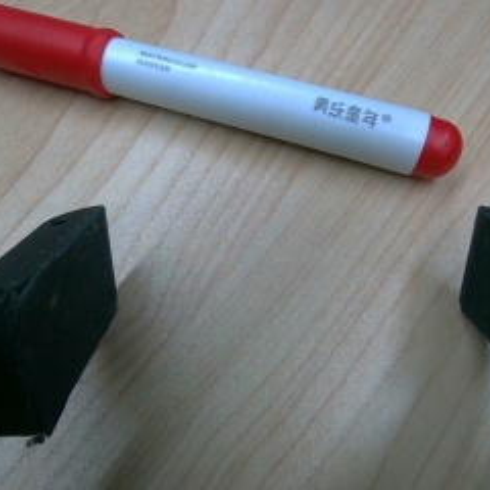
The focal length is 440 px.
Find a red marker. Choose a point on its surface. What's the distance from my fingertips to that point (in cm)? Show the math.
Where the fingertips would meet: pixel (296, 253), depth ≈ 11.2 cm
Red marker: pixel (378, 133), depth ≈ 10.3 cm
Ahead = object depth - fingertip depth = 10.3 - 11.2 = -0.9 cm
Right of the fingertips ≈ 1.8 cm
Down from the fingertips ≈ -2.8 cm
Distance = sqrt(ahead^2 + right^2 + down^2) = sqrt((-0.9)^2 + 1.8^2 + (-2.8)^2) = 3.4 cm
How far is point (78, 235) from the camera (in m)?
0.072
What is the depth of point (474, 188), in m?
0.113
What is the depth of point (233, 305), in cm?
10.0
